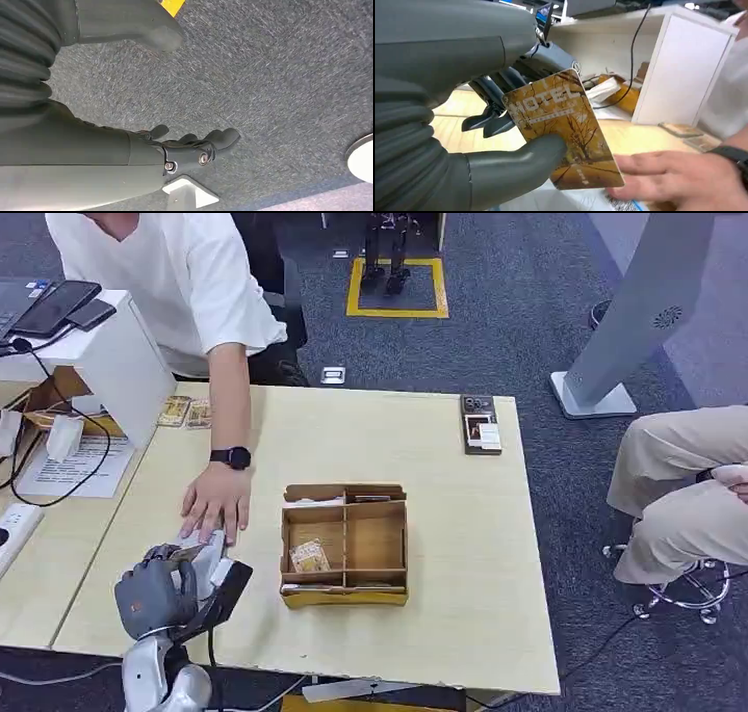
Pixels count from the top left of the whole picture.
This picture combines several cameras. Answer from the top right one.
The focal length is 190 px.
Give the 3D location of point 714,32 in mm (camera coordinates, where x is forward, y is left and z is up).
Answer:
(392, -315, 156)

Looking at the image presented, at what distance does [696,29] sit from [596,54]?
0.532m

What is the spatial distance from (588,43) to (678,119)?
63.4 centimetres

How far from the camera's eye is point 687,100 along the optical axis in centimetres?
43.7

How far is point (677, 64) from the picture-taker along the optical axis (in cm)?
39.5

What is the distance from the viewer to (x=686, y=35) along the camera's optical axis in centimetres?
37.6

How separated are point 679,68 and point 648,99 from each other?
0.307ft

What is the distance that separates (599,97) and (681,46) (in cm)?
21.9

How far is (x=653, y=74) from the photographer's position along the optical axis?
0.389 metres

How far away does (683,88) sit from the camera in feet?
1.382

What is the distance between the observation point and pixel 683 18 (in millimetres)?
361

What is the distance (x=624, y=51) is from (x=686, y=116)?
1.184 ft

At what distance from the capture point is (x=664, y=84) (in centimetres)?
40.4

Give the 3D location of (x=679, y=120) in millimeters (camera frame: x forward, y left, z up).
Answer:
(451, -277, -32)

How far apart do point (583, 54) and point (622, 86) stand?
55.4cm

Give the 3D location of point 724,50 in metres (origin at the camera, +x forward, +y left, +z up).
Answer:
(0.414, -0.354, 0.126)

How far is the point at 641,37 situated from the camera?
0.634 metres

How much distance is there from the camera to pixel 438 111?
290 millimetres
